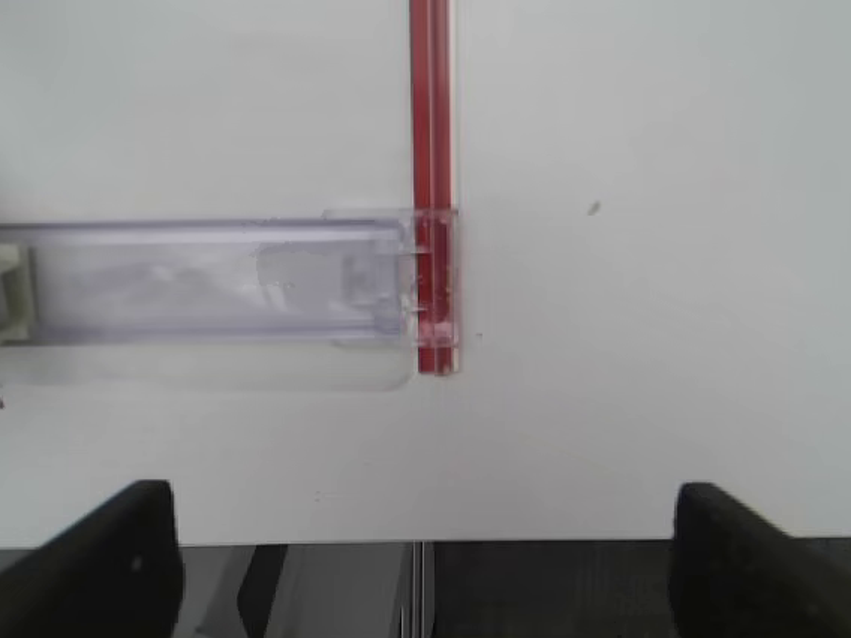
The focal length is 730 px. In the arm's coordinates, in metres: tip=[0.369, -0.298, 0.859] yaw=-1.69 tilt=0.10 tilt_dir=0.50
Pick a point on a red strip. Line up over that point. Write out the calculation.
Red strip: at (438, 258)
Going straight down, the gripper lands at: (443, 351)
Gap right in the picture ≈ -0.002 m
Gap up in the picture ≈ 0.028 m
Picture right, in the arm's axes = (cos(yaw), sin(yaw)) = (cos(-1.69), sin(-1.69)) = (-0.119, -0.993)
Picture up, in the arm's axes = (-sin(yaw), cos(yaw)) = (0.993, -0.119)
Move = gap right · picture right + gap up · picture up = -0.002 · (-0.119, -0.993) + 0.028 · (0.993, -0.119) = (0.028, -0.001) m
New position = tip + move = (0.369, -0.298) + (0.028, -0.001) = (0.397, -0.299) m
Distance to move = √(0.028² + (-0.001)²) = 0.028 m
Lined up already (within 0.02 m)? 0.028 ≥ 0.02, so no
